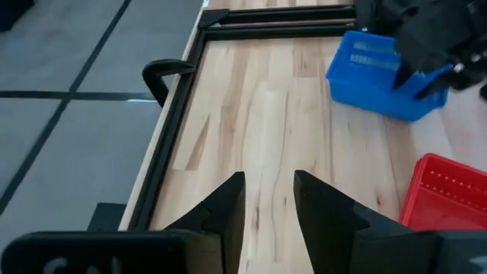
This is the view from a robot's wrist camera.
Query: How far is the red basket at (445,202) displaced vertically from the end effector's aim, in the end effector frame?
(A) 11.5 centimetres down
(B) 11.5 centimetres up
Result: (A) 11.5 centimetres down
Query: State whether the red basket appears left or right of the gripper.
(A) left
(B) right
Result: (B) right
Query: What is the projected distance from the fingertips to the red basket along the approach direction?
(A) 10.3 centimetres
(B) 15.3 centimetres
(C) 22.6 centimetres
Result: (B) 15.3 centimetres
